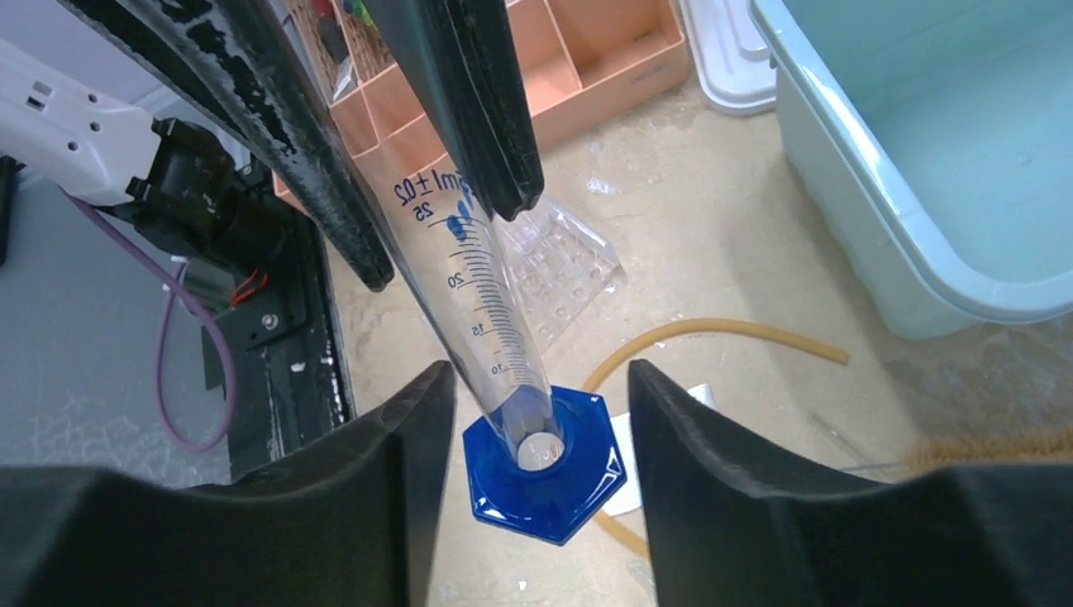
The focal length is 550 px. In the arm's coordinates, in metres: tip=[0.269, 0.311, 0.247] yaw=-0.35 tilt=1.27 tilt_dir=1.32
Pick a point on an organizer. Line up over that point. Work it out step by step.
Organizer: pixel (601, 47)
Going straight down, the gripper lands at: (540, 368)
Offset right in the image ≈ -0.018 m (measured in the arm's xy plane; from this camera angle, the point appears right of the landing spot)
Offset up in the image ≈ 0.330 m
Image right, in the arm's axes = (cos(yaw), sin(yaw)) = (cos(-0.35), sin(-0.35)) = (0.939, -0.343)
Image up, in the arm's axes = (-sin(yaw), cos(yaw)) = (0.343, 0.939)
Move = offset right × image right + offset up × image up = -0.018 × (0.939, -0.343) + 0.330 × (0.343, 0.939) = (0.096, 0.316) m
Goal = tip + move = (0.269, 0.311) + (0.096, 0.316) = (0.365, 0.627) m
Length of the move = √(0.096² + 0.316²) = 0.330 m
Already lined up (within 0.02 m)? 0.330 ≥ 0.02, so no
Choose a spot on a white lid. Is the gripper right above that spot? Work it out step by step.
White lid: pixel (731, 53)
Going straight down, the gripper lands at: (540, 368)
Offset right in the image ≈ 0.082 m
Offset up in the image ≈ 0.292 m
Image right, in the arm's axes = (cos(yaw), sin(yaw)) = (cos(-0.35), sin(-0.35)) = (0.939, -0.343)
Image up, in the arm's axes = (-sin(yaw), cos(yaw)) = (0.343, 0.939)
Move = offset right × image right + offset up × image up = 0.082 × (0.939, -0.343) + 0.292 × (0.343, 0.939) = (0.177, 0.246) m
Goal = tip + move = (0.269, 0.311) + (0.177, 0.246) = (0.446, 0.557) m
Length of the move = √(0.177² + 0.246²) = 0.303 m
Lined up (within 0.02 m)? 0.303 ≥ 0.02, so no
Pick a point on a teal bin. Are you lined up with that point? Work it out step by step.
Teal bin: pixel (925, 98)
Going straight down, the gripper lands at: (540, 368)
Offset right in the image ≈ 0.201 m
Offset up in the image ≈ 0.228 m
Image right, in the arm's axes = (cos(yaw), sin(yaw)) = (cos(-0.35), sin(-0.35)) = (0.939, -0.343)
Image up, in the arm's axes = (-sin(yaw), cos(yaw)) = (0.343, 0.939)
Move = offset right × image right + offset up × image up = 0.201 × (0.939, -0.343) + 0.228 × (0.343, 0.939) = (0.267, 0.145) m
Goal = tip + move = (0.269, 0.311) + (0.267, 0.145) = (0.536, 0.456) m
Length of the move = √(0.267² + 0.145²) = 0.304 m
Lined up (within 0.02 m)? 0.304 ≥ 0.02, so no
